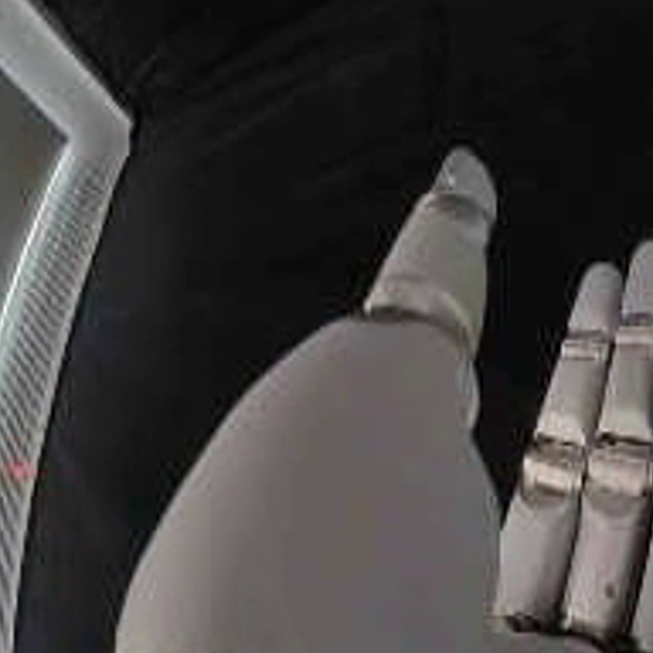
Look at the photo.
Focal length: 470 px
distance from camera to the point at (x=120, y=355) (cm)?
134.9
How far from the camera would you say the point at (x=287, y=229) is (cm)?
106.4
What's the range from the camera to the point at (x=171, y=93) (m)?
1.722
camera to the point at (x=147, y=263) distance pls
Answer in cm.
140.9
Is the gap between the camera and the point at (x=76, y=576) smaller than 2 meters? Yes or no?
Yes.
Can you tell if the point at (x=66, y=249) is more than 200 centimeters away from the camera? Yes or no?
No.
